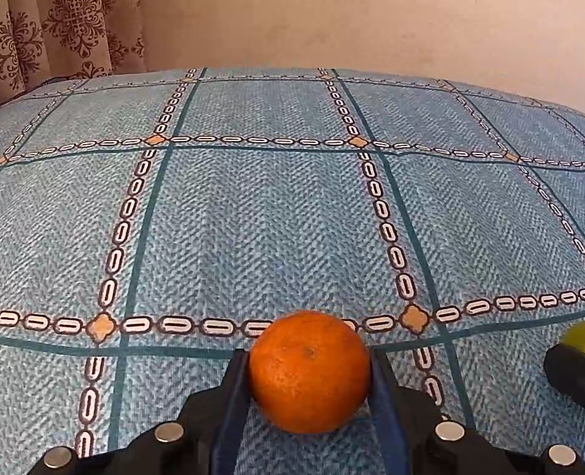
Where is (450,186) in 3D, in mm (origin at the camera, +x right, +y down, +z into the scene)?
(95, -32, 216)

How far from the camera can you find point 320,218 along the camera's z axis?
0.188 meters

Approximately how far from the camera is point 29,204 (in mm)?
181

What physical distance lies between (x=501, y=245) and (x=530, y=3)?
107.1 centimetres

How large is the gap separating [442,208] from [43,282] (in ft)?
0.679

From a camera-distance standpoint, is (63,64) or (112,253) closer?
(112,253)

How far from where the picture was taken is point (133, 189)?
0.191 meters

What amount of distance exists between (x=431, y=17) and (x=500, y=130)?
77.5 cm

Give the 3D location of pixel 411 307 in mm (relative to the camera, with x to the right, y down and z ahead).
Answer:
(51, 29, 156)

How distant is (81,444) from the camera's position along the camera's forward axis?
102mm

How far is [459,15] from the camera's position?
33.18 inches

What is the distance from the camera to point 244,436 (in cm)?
11.3

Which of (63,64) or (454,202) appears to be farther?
(63,64)

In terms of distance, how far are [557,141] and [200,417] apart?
1.223ft

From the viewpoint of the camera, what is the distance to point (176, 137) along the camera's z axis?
231 millimetres

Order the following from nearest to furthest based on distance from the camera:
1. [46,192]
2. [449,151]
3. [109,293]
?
[109,293]
[46,192]
[449,151]

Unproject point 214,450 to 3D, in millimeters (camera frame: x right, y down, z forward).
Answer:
(-17, 45, 70)

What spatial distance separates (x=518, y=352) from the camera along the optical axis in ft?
0.464

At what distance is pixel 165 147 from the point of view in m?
0.221

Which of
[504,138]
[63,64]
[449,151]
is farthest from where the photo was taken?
[63,64]

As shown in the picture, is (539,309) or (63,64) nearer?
(539,309)

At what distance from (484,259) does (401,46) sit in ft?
3.077

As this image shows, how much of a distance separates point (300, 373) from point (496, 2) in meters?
1.138
